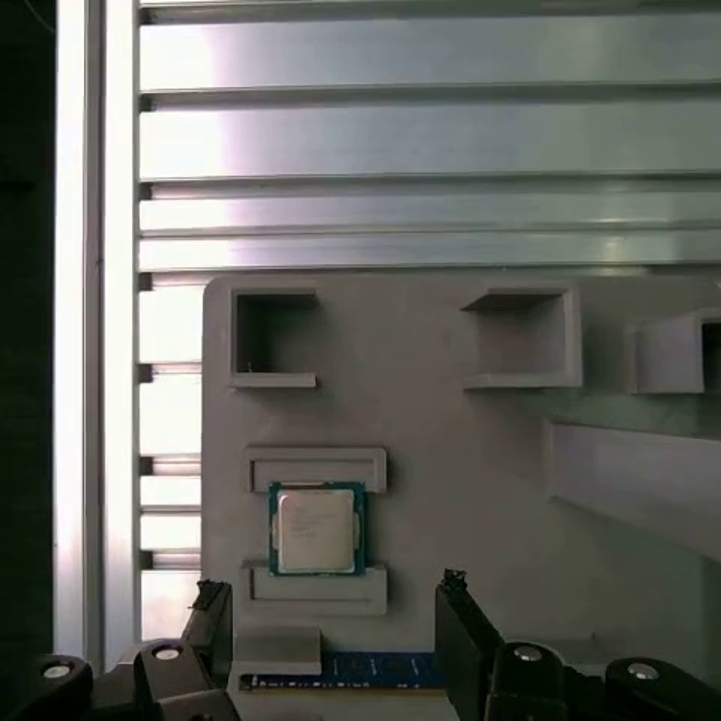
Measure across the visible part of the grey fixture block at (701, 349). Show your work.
Physical span ≈ 2.9 cm
Opposite edges: (701, 310), (701, 392)
Span in the image = 392 - 310 = 82 px
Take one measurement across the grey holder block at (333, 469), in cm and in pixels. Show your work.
Physical span ≈ 5.6 cm
Opposite edges: (244, 469), (386, 469)
Span in the image = 386 - 244 = 142 px
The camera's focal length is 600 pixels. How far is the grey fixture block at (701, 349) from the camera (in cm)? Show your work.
Depth = focal length * physical span / span in the image = 600 * 2.9 / 82 = 21.2 cm
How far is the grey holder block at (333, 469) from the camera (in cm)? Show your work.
Depth = focal length * physical span / span in the image = 600 * 5.6 / 142 = 23.7 cm
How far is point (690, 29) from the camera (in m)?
0.258
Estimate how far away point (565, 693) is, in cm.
9.6
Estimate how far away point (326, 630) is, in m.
0.243
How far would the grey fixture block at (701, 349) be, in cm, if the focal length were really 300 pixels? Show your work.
Depth = focal length * physical span / span in the image = 300 * 2.9 / 82 = 10.6 cm
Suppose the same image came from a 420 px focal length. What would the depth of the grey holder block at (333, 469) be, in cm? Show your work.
Depth = focal length * physical span / span in the image = 420 * 5.6 / 142 = 16.6 cm
